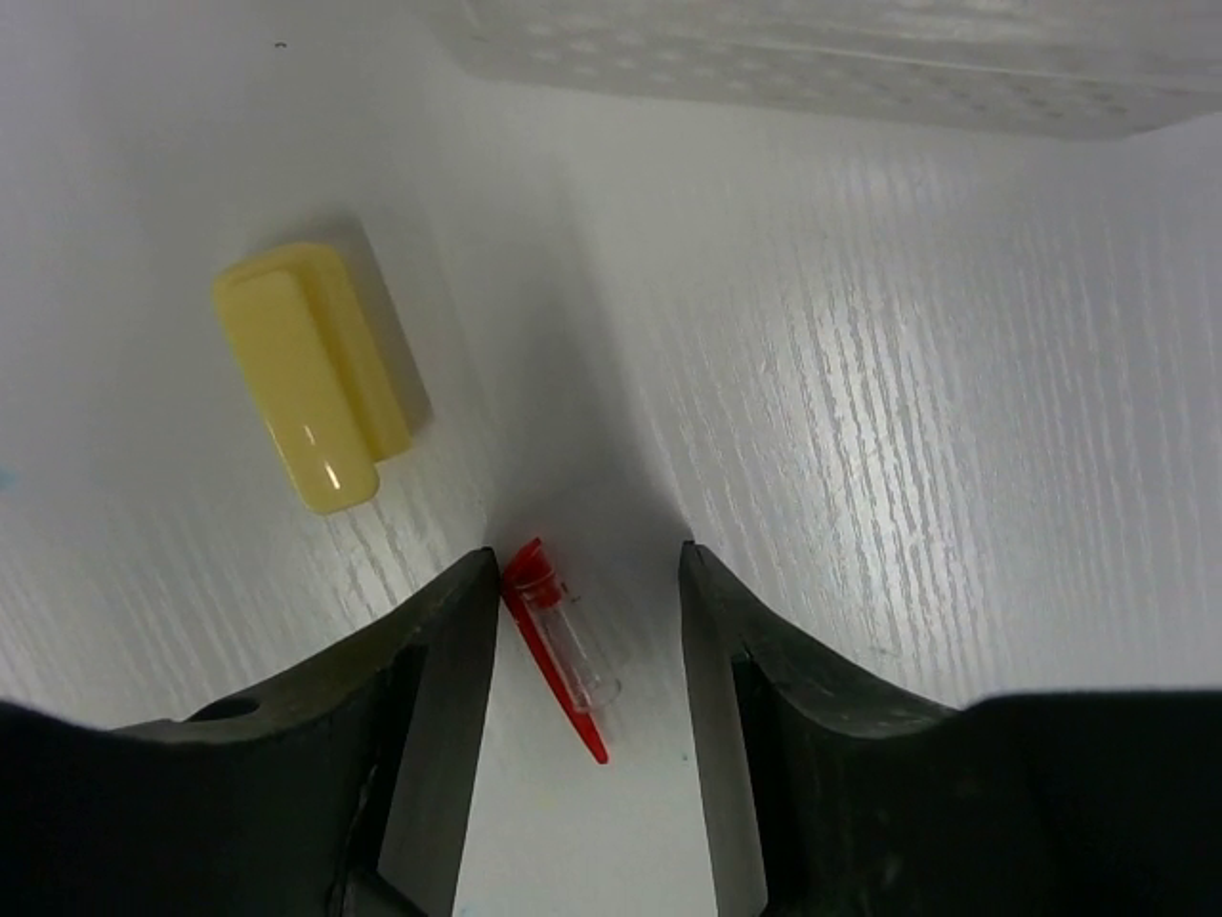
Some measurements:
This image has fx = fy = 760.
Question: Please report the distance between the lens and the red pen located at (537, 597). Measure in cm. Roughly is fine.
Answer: Around 15 centimeters.

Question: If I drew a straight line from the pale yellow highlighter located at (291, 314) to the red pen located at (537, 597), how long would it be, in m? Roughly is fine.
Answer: My estimate is 0.07 meters.

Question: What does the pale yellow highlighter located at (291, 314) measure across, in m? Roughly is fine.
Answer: About 0.02 meters across.

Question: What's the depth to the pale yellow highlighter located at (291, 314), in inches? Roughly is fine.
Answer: 5 inches or so.

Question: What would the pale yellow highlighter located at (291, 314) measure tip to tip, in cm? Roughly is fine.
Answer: Best guess, 4 centimeters.

